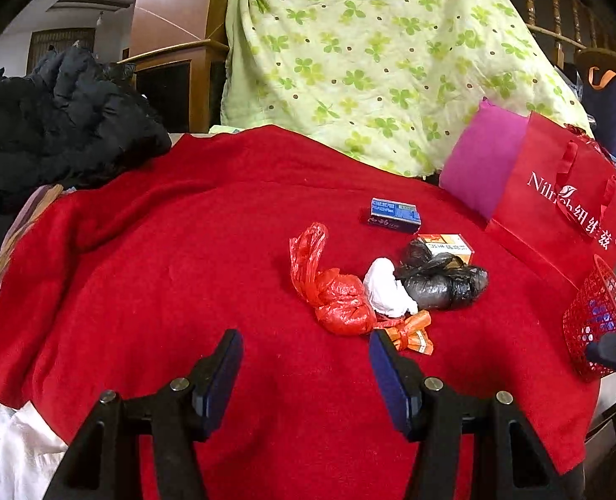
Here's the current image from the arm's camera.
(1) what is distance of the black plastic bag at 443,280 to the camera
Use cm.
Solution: The black plastic bag at 443,280 sits about 27.4 centimeters away.
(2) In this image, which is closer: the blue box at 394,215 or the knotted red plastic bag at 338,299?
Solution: It looks like the knotted red plastic bag is nearer.
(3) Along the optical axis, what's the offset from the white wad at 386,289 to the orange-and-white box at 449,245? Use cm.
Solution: Roughly 6.1 centimeters farther from the camera.
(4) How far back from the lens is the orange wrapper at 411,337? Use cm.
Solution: I'd say 25.0 centimeters.
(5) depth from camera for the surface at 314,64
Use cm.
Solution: It's roughly 85.0 centimeters from the lens.
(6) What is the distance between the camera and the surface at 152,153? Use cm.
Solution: The depth is 53.8 centimeters.
